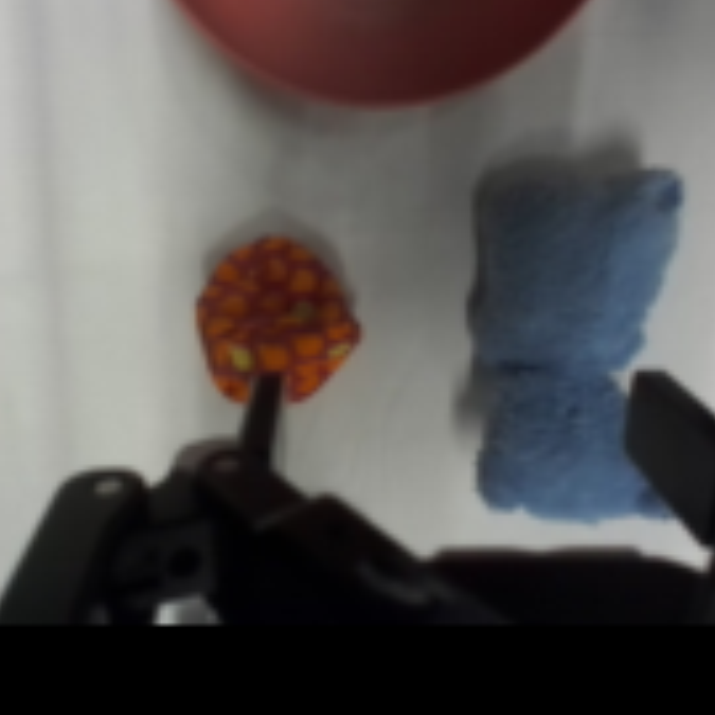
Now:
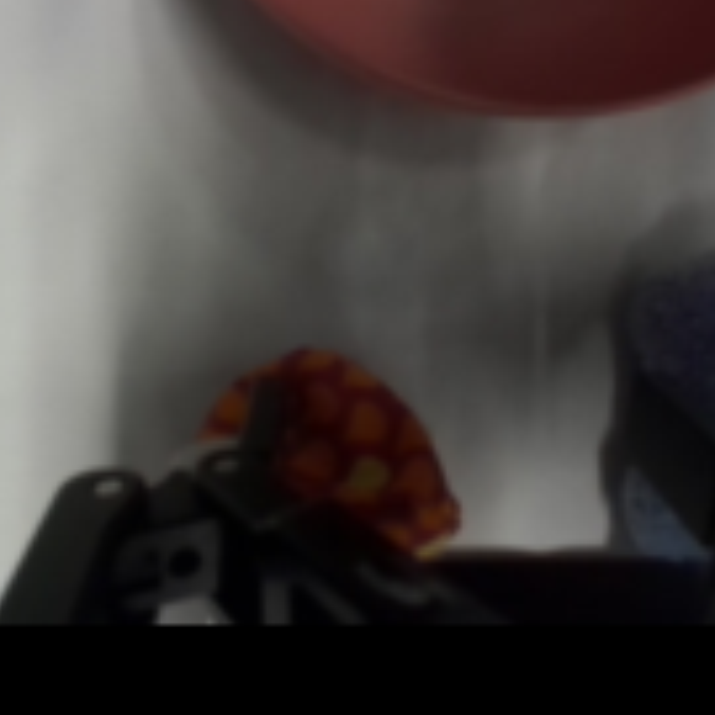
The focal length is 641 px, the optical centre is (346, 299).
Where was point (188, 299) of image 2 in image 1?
[203, 205]
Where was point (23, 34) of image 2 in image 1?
[92, 39]
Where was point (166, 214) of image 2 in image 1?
[187, 152]
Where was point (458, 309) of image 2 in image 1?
[373, 210]
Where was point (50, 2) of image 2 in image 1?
[106, 17]
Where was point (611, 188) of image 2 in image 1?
[476, 127]
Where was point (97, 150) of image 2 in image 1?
[142, 112]
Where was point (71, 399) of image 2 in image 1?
[137, 267]
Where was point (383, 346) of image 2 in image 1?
[326, 234]
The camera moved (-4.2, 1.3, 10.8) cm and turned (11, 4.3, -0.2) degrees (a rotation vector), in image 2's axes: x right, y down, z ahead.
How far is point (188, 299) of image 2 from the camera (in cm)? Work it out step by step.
Same point in image 1: (203, 205)
Lens distortion: small
Corrected for the turn = (203, 205) rotated by (-11, -4.3, 0.2) degrees = (153, 328)
Shift in x = 153 − 188 = -35 px
Pixels from centre = 153 − 346 = -193 px
Depth = (focal length × move right − pixels from centre × move ahead) ÷ shift = (641 × (-4.2) − (-193) × 10.8) ÷ (-35) = (-2692.2 − (-2084.4)) ÷ (-35) = -607.8 ÷ (-35) = 17.4 cm
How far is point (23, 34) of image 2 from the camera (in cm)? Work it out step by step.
Same point in image 1: (92, 39)
Lens distortion: small
Corrected for the turn = (92, 39) rotated by (-11, -4.3, 0.2) degrees = (52, 167)
Shift in y = 167 − 34 = 133 px
Pixels from centre = 167 − 299 = -132 px
Depth = (focal length × move down − pixels from centre × move ahead) ÷ shift = (641 × 1.3 − (-132) × 10.8) ÷ 133 = (833.3 − (-1425.6)) ÷ 133 = 2258.9 ÷ 133 = 17.0 cm
